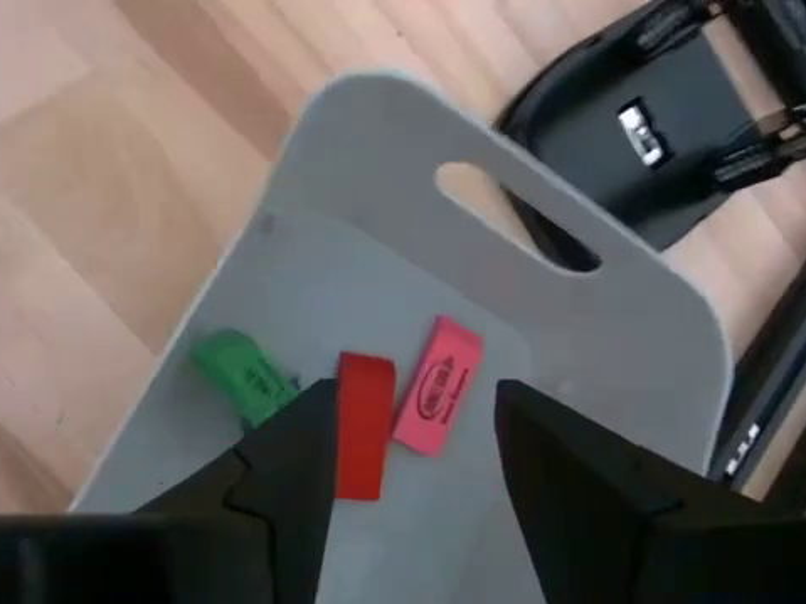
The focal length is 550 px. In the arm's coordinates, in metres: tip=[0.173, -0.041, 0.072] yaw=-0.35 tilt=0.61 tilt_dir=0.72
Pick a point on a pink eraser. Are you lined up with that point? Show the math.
Pink eraser: pixel (433, 389)
Spot straight below the gripper: (325, 399)
Error right in the image ~ 0.040 m
Error up in the image ~ 0.004 m
Image right, in the arm's axes = (cos(yaw), sin(yaw)) = (cos(-0.35), sin(-0.35)) = (0.939, -0.343)
Image up, in the arm's axes = (-sin(yaw), cos(yaw)) = (0.343, 0.939)
Move = error right * image right + error up * image up = 0.040 * (0.939, -0.343) + 0.004 * (0.343, 0.939) = (0.039, -0.010) m
Target = tip + move = (0.173, -0.041) + (0.039, -0.010) = (0.212, -0.051) m
Length of the move = sqrt(0.039**2 + (-0.010)**2) = 0.040 m
Lined up (within 0.02 m)? 0.040 >= 0.02, so no
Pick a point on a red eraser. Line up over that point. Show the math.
Red eraser: pixel (364, 424)
Spot straight below the gripper: (325, 399)
Error right in the image ~ 0.010 m
Error up in the image ~ -0.008 m
Image right, in the arm's axes = (cos(yaw), sin(yaw)) = (cos(-0.35), sin(-0.35)) = (0.939, -0.343)
Image up, in the arm's axes = (-sin(yaw), cos(yaw)) = (0.343, 0.939)
Move = error right * image right + error up * image up = 0.010 * (0.939, -0.343) + (-0.008) * (0.343, 0.939) = (0.007, -0.011) m
Target = tip + move = (0.173, -0.041) + (0.007, -0.011) = (0.180, -0.052) m
Length of the move = sqrt(0.007**2 + (-0.011)**2) = 0.013 m
Lined up already (within 0.02 m)? 0.013 < 0.02, so yes
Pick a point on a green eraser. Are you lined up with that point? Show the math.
Green eraser: pixel (239, 374)
Spot straight below the gripper: (325, 399)
Error right in the image ~ -0.032 m
Error up in the image ~ 0.007 m
Image right, in the arm's axes = (cos(yaw), sin(yaw)) = (cos(-0.35), sin(-0.35)) = (0.939, -0.343)
Image up, in the arm's axes = (-sin(yaw), cos(yaw)) = (0.343, 0.939)
Move = error right * image right + error up * image up = -0.032 * (0.939, -0.343) + 0.007 * (0.343, 0.939) = (-0.028, 0.018) m
Target = tip + move = (0.173, -0.041) + (-0.028, 0.018) = (0.145, -0.023) m
Length of the move = sqrt((-0.028)**2 + 0.018**2) = 0.033 m
Lined up (within 0.02 m)? 0.033 >= 0.02, so no
